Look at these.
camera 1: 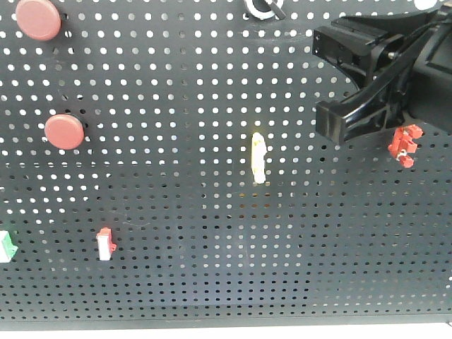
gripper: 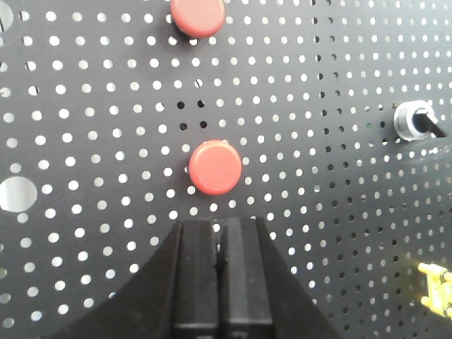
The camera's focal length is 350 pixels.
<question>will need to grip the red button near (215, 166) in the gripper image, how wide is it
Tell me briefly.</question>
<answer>That'd be about 0.038 metres.</answer>
